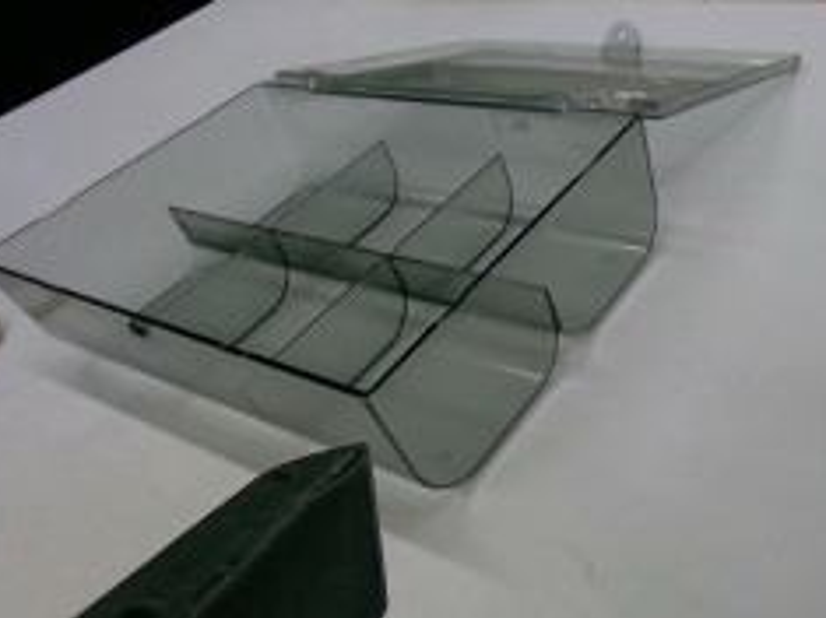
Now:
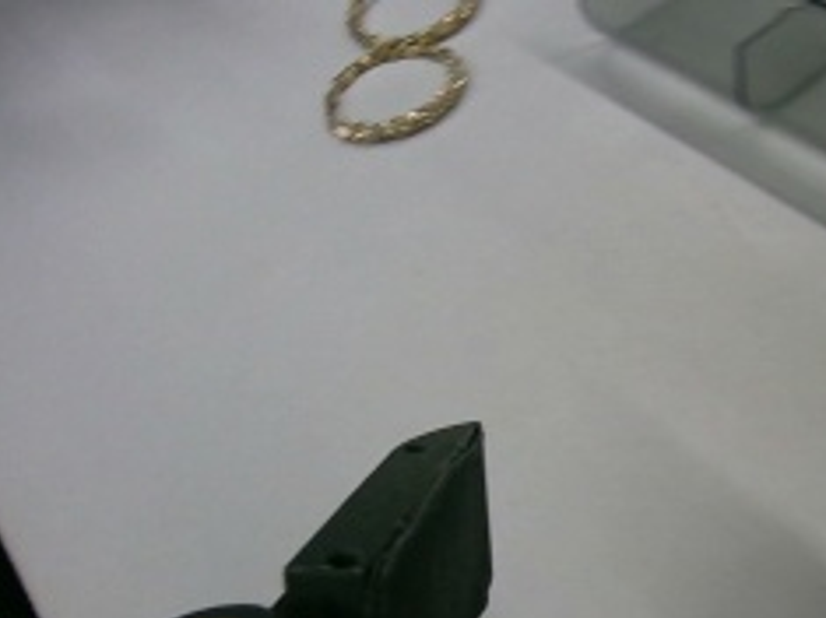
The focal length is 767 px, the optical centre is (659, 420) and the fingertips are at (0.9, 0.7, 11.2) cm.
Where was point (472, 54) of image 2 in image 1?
out of view
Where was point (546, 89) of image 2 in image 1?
[37, 398]
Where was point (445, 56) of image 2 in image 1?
out of view
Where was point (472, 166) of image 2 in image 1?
out of view
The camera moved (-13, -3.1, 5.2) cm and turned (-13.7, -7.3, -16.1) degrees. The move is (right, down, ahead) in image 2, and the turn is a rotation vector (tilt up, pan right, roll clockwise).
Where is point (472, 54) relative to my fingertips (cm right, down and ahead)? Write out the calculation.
In image 1: out of view, so can't triangulate
Depth by eye ≈ 23.1 cm
Right of the camera = (x - centre x) * depth / focal length = (472 - 659) * 23.1 / 767 = -5.6 cm
Down from the camera = (y - centre y) * depth / focal length = (54 - 420) * 23.1 / 767 = -11.0 cm
From the fingertips = (right, down, depth) - fingertips = (-5.6, -11.0, 23.1) - (0.9, 0.7, 11.2) = (-6.5, -11.7, 11.9) cm
Between the fingers? no
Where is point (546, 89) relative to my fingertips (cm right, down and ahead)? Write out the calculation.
In image 1: (37, 398)
Lens distortion: small
With the camera's turn undone = (37, 398) rotated by (13.7, 7.3, 16.1) degrees = (206, 65)
Disparity in x = 206 - 546 = -340 px
Pixels from centre = 206 - 659 = -453 px
Depth = (focal length * move right - pixels from centre * move ahead) / disparity = (767 * (-13) - (-453) * 5.2) / (-340) = (-9971 - (-2355.6)) / (-340) = -7615.4 / (-340) = 22.4 cm
Right of the camera = (x - centre x) * depth / focal length = (546 - 659) * 22.4 / 767 = -3.3 cm
Down from the camera = (y - centre y) * depth / focal length = (89 - 420) * 22.4 / 767 = -9.7 cm
From the fingertips = (right, down, depth) - fingertips = (-3.3, -9.7, 22.4) - (0.9, 0.7, 11.2) = (-4.2, -10.4, 11.2) cm
Between the fingers? no
